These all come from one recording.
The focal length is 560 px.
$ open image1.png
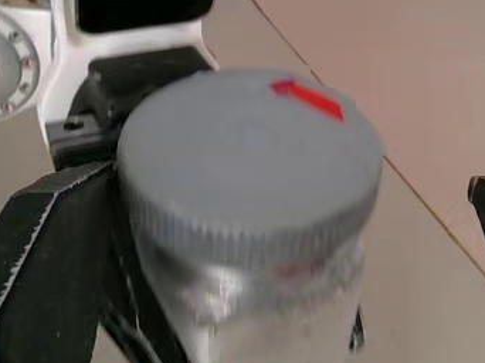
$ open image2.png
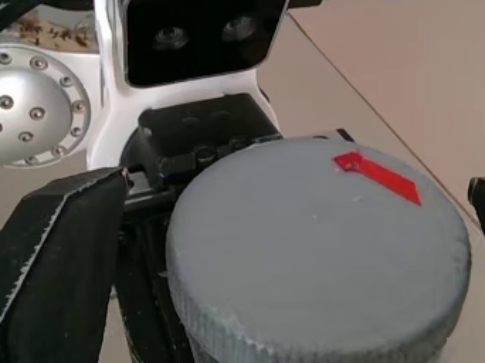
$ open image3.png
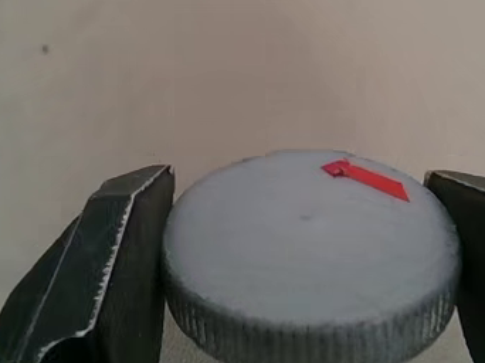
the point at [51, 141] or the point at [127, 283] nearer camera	point at [127, 283]
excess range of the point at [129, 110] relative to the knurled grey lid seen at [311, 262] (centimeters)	6.1
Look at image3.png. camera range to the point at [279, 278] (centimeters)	7.7
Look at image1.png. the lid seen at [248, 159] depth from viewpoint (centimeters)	9.9
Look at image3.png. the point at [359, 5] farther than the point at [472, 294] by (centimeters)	7.3
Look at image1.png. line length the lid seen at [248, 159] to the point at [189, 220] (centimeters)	1.7
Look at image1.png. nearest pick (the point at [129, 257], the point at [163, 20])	point at [129, 257]
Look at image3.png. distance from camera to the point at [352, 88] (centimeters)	14.1
